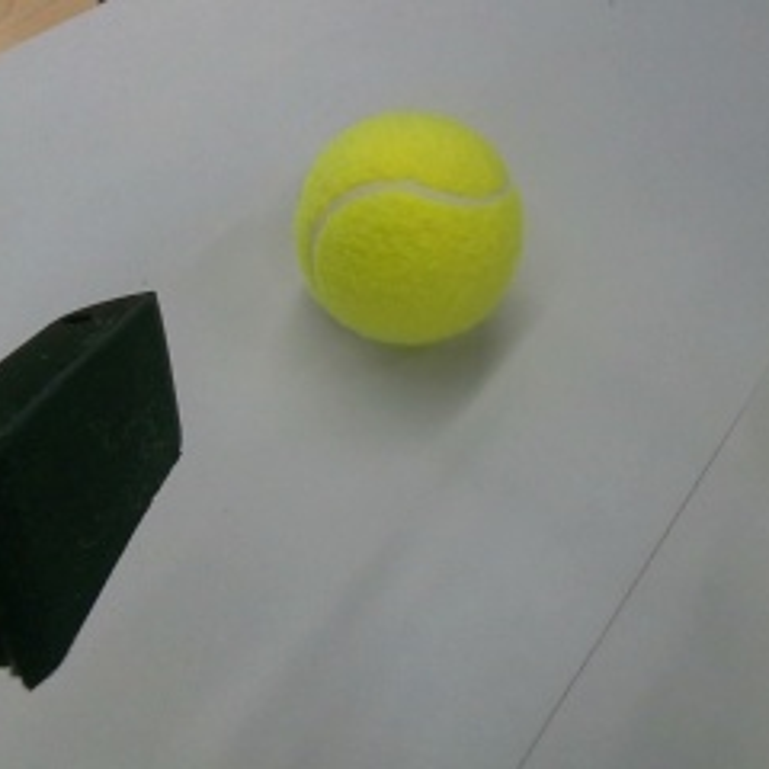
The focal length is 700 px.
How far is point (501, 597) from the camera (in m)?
0.190
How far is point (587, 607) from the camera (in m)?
0.192
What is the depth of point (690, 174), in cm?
28.3
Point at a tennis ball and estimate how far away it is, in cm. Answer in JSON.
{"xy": [408, 200], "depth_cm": 17.3}
